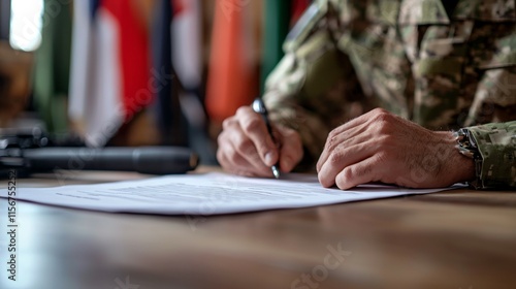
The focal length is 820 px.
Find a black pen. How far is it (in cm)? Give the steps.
Position in the image: (264, 115)
Opposite edges: (258, 97), (279, 178)
Apparent size = sqrt((279 - 258)^2 + (178 - 97)^2) = 84 px
Actual size ≈ 10.5 cm
Depth = focal length * actual size / apparent size = 820 * 10.5 / 84 = 102.5 cm
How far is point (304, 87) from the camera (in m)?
1.21
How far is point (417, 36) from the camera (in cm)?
115.5
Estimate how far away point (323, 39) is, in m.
1.25
